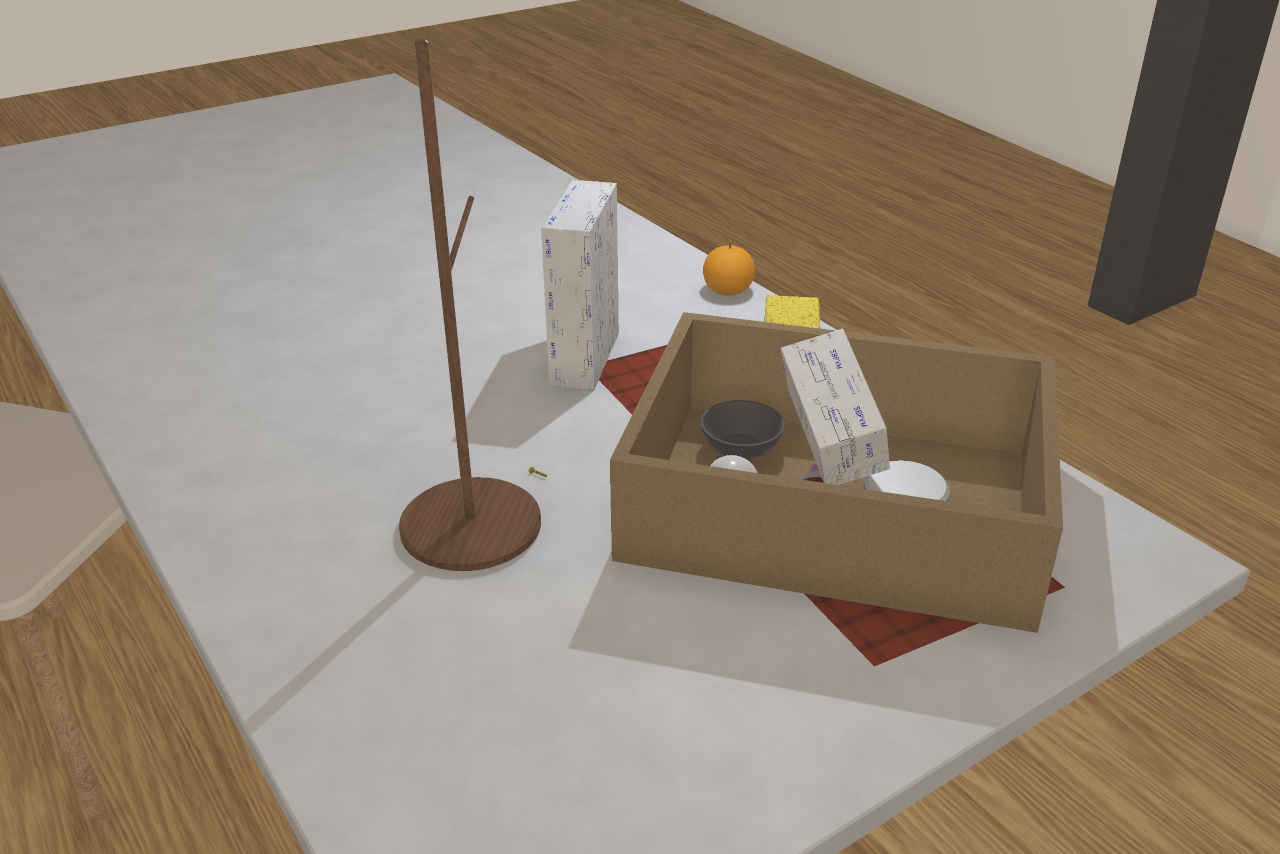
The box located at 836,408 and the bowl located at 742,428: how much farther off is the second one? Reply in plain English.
From the camera, the bowl located at 742,428 is more distant than the box located at 836,408 by 20 cm.

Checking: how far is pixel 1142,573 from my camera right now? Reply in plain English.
The distance from the camera to pixel 1142,573 is 115 cm.

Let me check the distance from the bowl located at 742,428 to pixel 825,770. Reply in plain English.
Straight-line distance, the bowl located at 742,428 to pixel 825,770: 48 cm.

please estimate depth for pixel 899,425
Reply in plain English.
The z-distance from the camera to pixel 899,425 is 133 cm.

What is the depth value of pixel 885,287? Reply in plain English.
In this image, the depth of pixel 885,287 is roughly 336 cm.

